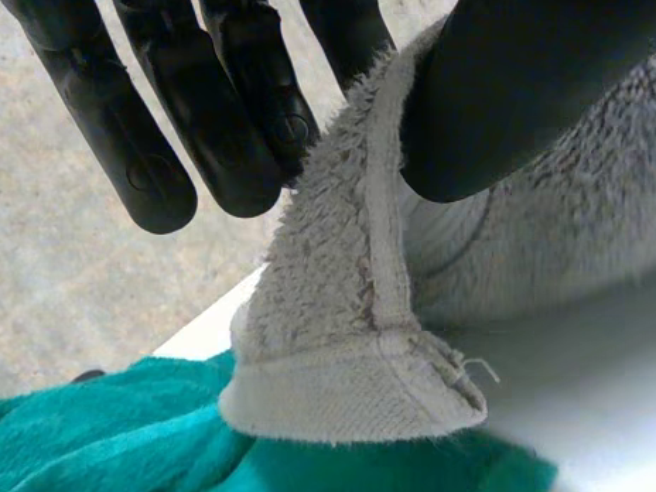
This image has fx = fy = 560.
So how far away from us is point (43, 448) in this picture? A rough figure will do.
9in

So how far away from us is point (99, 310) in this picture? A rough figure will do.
24in

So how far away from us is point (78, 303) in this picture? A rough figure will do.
24in

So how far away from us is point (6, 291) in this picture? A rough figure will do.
23in

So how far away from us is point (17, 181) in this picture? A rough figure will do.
22in

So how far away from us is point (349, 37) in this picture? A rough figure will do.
6in

